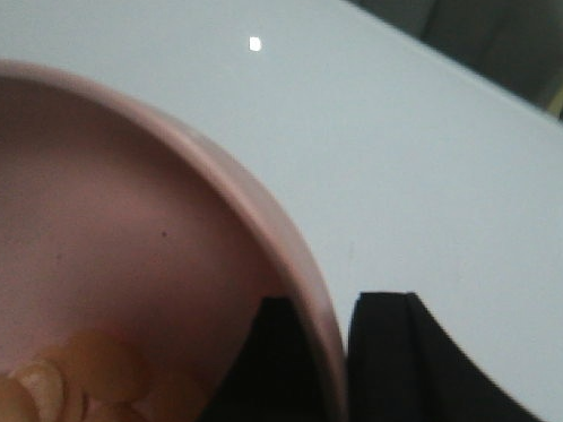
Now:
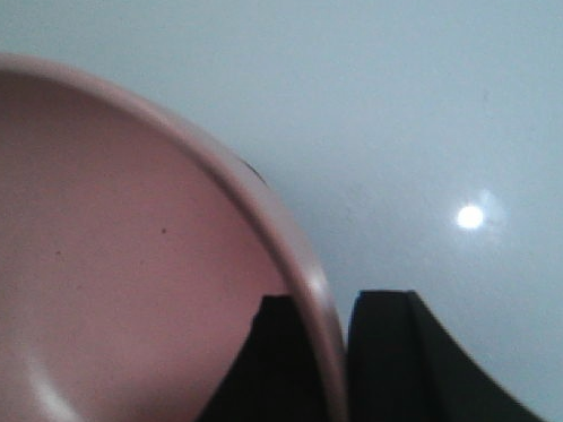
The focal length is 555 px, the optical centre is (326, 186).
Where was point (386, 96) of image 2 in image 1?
hidden
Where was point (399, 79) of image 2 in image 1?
hidden
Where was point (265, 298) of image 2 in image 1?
on the gripper
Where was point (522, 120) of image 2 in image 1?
[381, 276]
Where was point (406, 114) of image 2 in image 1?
hidden
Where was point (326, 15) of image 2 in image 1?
[217, 137]
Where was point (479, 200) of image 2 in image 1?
hidden
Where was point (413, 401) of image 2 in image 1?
on the gripper
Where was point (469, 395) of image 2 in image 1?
on the gripper
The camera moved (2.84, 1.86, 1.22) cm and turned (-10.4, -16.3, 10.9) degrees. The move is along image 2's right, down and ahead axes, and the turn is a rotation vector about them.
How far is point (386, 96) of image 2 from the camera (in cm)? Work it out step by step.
Same point in image 1: hidden, so can't triangulate
Depth ≈ 42.1 cm
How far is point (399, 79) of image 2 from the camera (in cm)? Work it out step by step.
Same point in image 1: hidden, so can't triangulate
Depth ≈ 42.8 cm
